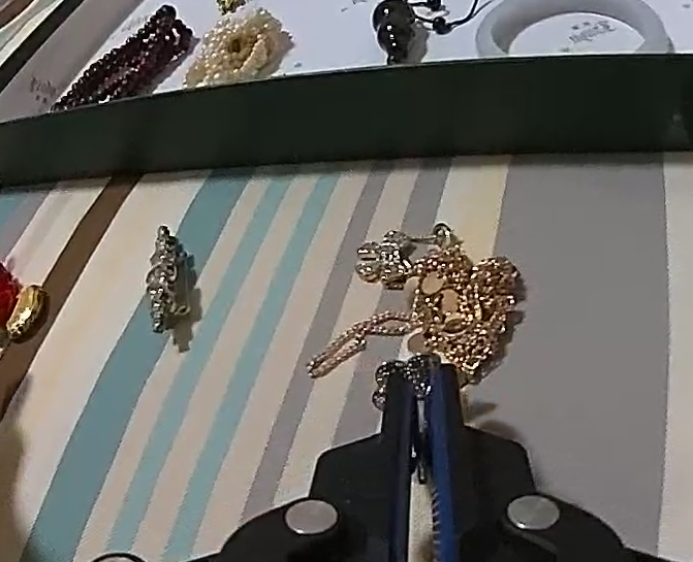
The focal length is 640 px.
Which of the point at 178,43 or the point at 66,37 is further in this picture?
the point at 66,37

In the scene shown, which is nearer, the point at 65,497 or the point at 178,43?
the point at 65,497

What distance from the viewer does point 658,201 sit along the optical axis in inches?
6.07

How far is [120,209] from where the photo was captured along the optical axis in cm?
21.9

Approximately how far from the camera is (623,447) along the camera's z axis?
0.12m

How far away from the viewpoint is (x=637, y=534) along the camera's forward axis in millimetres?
107

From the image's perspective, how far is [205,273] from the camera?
0.611ft

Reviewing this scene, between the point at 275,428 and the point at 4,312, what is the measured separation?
0.12m

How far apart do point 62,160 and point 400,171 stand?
0.456 ft

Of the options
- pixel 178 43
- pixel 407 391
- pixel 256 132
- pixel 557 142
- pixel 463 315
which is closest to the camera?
pixel 407 391

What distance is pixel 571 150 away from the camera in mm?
173

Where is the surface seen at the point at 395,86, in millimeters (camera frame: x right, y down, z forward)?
(13, -54, 168)

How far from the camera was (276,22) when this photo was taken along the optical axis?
25.3 centimetres

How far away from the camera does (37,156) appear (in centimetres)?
23.3

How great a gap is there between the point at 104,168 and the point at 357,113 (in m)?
0.11

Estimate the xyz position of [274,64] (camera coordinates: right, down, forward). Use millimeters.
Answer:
(-31, -89, 250)

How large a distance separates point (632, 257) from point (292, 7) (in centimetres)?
20.8
